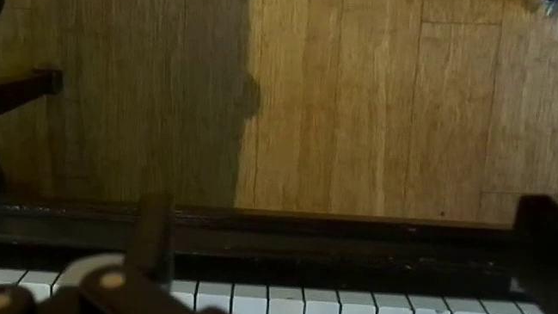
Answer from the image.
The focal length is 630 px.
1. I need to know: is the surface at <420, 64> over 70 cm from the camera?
Yep.
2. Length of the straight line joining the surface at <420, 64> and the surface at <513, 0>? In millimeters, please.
Approximately 186 mm.
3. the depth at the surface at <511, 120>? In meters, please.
Approximately 1.154 m.
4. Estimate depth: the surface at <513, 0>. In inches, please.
Approximately 43.8 in.
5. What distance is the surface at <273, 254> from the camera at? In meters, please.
Approximately 0.425 m.
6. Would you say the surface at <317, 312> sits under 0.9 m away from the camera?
Yep.
